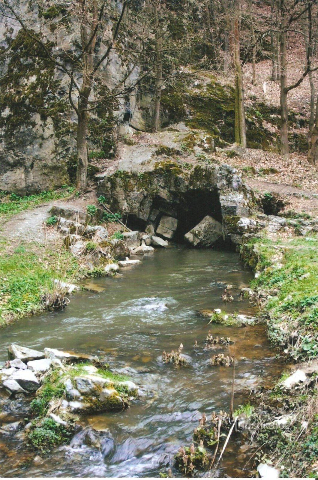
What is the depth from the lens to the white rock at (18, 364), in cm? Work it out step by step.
Edge pixels: (9, 363), (26, 365)
True size across the view ≈ 25.6 cm
Apparent size = √((26 − 9)² + (365 − 363)²) = 17 px
Focal length ≈ 350 px
Depth = focal length × true size / apparent size = 350 × 25.6 / 17 = 527.1 cm
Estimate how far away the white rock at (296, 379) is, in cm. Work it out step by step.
Edge pixels: (283, 387), (303, 371)
True size across the view ≈ 30.5 cm
Apparent size = √((303 − 283)² + (387 − 371)²) = 26 px
Depth = focal length × true size / apparent size = 350 × 30.5 / 26 = 410.6 cm
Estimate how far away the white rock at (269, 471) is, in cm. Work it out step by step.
Edge pixels: (256, 469), (279, 472)
True size across the view ≈ 20.2 cm
Apparent size = √((279 − 256)² + (472 − 469)²) = 23 px
Depth = focal length × true size / apparent size = 350 × 20.2 / 23 = 307.4 cm
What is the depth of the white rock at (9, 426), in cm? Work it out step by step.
Edge pixels: (0, 428), (22, 423)
True size across the view ≈ 26.5 cm
Apparent size = √((22 − 0)² + (428 − 423)²) = 23 px
Depth = focal length × true size / apparent size = 350 × 26.5 / 23 = 403.3 cm
